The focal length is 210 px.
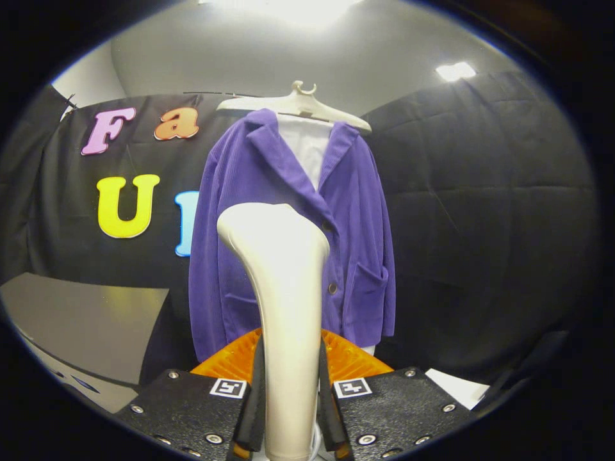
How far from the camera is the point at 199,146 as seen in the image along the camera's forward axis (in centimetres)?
84.0

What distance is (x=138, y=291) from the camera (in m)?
0.31

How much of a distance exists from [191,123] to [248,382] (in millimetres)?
1162

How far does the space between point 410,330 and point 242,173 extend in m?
0.92

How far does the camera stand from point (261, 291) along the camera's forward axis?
0.12 metres

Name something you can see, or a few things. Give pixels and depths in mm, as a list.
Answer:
- upright steamer (282, 288): 122 mm
- purple jacket (259, 192): 346 mm

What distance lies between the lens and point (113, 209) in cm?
60.9

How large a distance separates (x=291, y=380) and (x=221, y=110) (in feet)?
1.71

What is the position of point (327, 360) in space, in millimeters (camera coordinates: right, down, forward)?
(13, 80, 93)

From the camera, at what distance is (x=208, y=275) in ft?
1.03

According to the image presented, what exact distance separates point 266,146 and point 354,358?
35.9 centimetres

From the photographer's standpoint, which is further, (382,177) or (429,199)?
(382,177)

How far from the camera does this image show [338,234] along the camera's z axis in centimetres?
37.7

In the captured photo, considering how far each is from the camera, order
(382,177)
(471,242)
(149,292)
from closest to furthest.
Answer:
1. (149,292)
2. (471,242)
3. (382,177)

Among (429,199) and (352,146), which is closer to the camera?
(352,146)

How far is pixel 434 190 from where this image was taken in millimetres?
695

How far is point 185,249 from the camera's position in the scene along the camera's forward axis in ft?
2.59

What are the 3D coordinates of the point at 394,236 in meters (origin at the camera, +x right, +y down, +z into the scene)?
(0.383, 0.028, 0.872)
